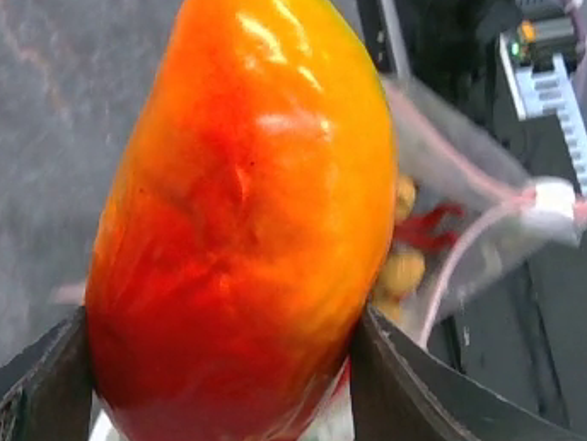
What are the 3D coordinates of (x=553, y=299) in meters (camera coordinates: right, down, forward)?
(0.183, 0.056, 0.489)

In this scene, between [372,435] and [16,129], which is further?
[16,129]

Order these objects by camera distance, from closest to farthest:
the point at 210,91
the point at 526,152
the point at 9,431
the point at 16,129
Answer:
1. the point at 9,431
2. the point at 210,91
3. the point at 526,152
4. the point at 16,129

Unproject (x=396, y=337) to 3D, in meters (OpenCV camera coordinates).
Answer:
(0.019, 0.021, 0.124)

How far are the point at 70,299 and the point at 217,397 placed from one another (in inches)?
16.51

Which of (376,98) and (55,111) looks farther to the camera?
(55,111)

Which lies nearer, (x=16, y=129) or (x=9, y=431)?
(x=9, y=431)

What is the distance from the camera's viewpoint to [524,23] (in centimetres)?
57.1

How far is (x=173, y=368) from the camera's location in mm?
125

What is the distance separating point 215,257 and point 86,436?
0.045 m

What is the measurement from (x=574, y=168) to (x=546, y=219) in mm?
325

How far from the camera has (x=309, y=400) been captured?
0.134m

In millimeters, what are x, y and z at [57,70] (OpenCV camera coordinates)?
(-213, -135, 588)

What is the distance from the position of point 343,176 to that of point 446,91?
17.75 inches

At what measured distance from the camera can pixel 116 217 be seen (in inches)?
4.92

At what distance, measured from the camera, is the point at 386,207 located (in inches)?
5.06

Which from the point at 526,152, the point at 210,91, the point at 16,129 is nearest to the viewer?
the point at 210,91

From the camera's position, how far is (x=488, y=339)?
483 mm

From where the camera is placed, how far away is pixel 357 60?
0.399 ft

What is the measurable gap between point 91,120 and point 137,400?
1.562 ft

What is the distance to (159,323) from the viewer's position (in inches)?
4.79

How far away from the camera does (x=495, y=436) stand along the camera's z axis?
0.080m

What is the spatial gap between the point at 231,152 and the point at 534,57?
1.664 feet
